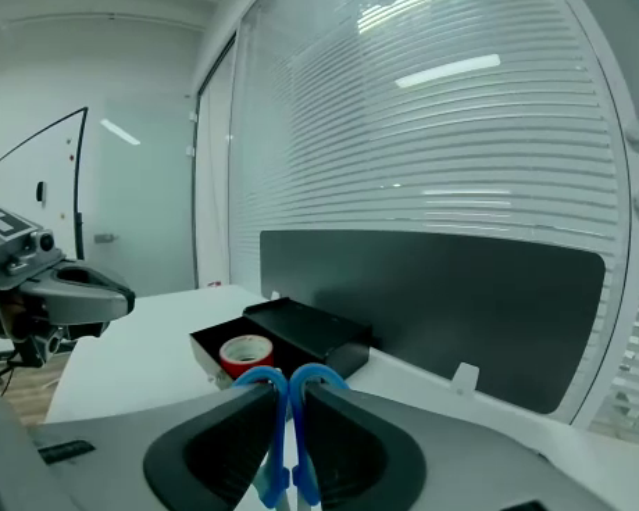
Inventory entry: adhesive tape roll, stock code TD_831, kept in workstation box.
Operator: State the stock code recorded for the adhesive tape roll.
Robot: TD_831
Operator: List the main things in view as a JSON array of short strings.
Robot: ["roll of tape", "black box", "blue-handled scissors", "white table", "dark desk divider panel", "window blinds", "whiteboard", "robot arm", "gripper jaws"]
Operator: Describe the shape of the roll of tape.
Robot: A short, hollow cylinder
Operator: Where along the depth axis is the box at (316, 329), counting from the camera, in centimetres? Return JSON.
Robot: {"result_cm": 37}
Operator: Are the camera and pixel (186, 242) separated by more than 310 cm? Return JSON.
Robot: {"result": false}
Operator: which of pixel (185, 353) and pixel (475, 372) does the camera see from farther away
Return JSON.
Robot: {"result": "pixel (185, 353)"}
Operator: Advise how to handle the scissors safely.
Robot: Hold by the handles, blades closed
